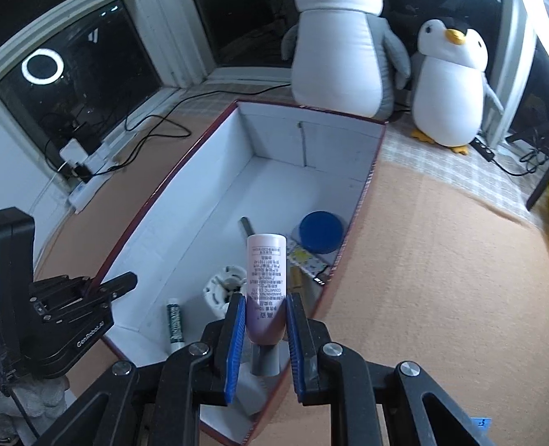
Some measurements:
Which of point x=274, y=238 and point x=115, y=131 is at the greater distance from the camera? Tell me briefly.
Farther: point x=115, y=131
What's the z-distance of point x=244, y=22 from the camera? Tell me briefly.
52.1 cm or so.
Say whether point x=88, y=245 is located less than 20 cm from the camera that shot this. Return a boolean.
false
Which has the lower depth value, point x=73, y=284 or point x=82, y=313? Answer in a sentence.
The nearer one is point x=82, y=313.
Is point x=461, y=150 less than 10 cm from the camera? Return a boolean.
false
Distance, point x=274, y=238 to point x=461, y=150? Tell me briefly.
About 39.3 cm.
